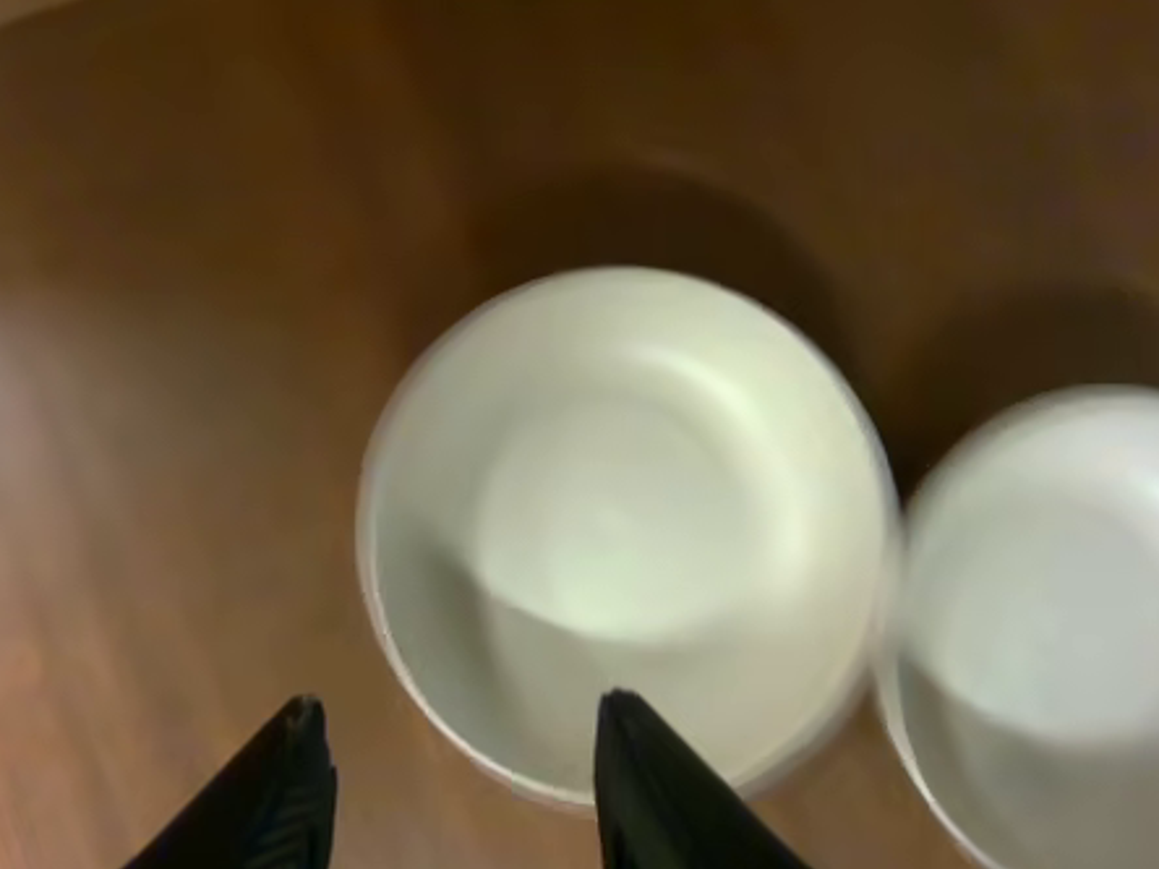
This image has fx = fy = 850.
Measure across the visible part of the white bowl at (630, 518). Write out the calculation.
Real size ≈ 20.6 cm
Edges: (361, 563), (893, 505)
Size in the image = √((893 − 361)² + (563 − 505)²) = 535 px
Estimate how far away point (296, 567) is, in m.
0.356
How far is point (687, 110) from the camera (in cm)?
38.4
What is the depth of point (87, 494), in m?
0.353
